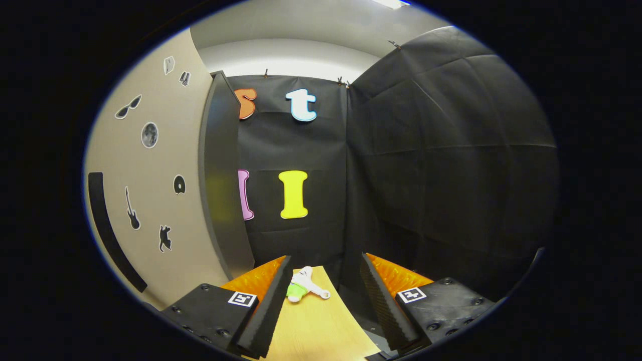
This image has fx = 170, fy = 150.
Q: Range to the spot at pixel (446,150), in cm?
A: 42.1
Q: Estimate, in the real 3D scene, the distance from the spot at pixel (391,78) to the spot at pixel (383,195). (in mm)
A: 685
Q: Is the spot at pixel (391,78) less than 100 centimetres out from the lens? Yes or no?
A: Yes.
